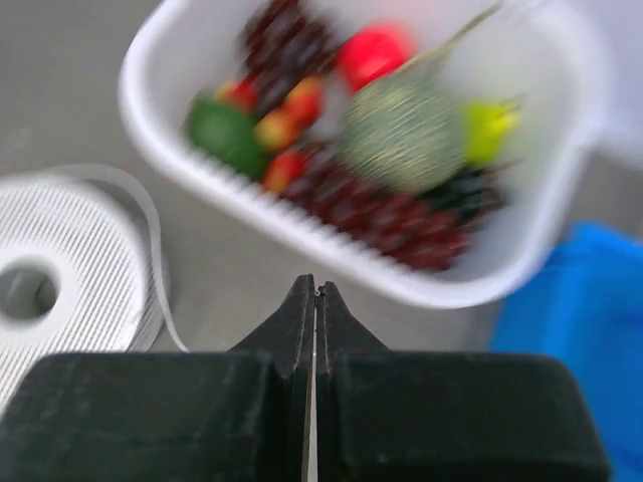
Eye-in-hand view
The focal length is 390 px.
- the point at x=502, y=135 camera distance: 375 millimetres
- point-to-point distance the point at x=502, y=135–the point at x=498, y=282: 168 millimetres
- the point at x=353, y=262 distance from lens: 272 millimetres
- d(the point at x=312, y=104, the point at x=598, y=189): 373 millimetres
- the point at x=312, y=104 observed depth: 381 millimetres
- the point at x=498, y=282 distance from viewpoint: 282 millimetres
